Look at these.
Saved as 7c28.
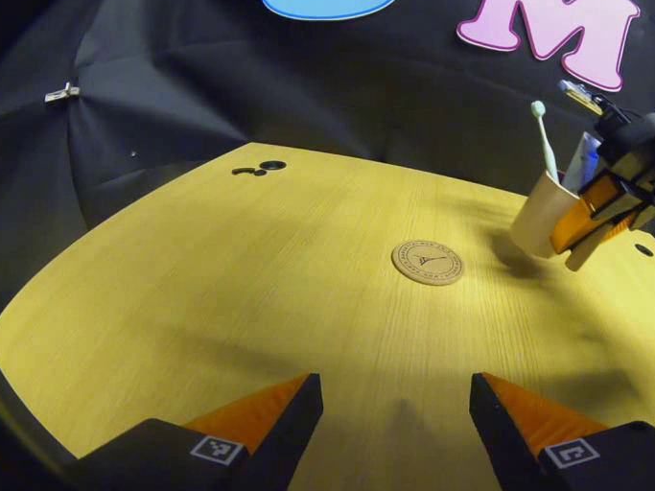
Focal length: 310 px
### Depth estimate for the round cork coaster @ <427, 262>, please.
0.356 metres.

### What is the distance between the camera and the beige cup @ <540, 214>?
0.289 metres.

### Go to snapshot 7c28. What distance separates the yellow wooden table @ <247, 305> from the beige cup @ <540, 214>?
0.336 metres.

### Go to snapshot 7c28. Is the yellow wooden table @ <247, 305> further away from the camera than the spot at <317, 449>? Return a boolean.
True

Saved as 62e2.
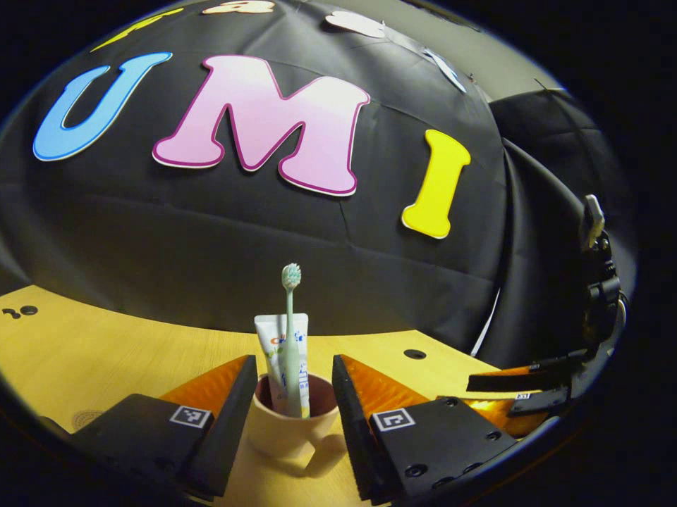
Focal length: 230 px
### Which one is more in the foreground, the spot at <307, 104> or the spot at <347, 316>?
The spot at <307, 104>.

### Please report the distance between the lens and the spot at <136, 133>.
0.200 metres.

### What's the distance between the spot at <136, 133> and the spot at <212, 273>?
0.318 metres.

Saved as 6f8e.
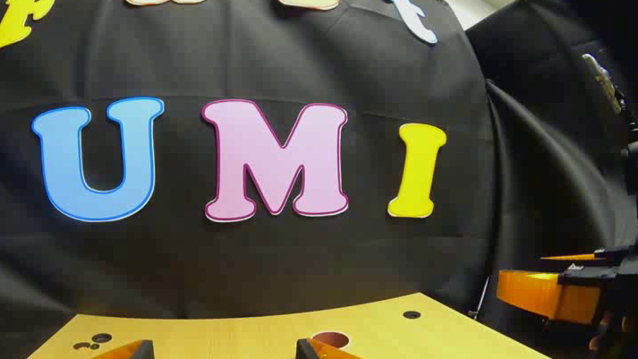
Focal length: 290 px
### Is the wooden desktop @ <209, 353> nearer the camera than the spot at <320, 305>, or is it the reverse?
The wooden desktop @ <209, 353>.

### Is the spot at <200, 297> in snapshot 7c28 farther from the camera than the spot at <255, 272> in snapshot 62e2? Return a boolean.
False

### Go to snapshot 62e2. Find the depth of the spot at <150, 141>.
0.220 metres.

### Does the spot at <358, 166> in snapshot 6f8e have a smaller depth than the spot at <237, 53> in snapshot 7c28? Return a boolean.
False

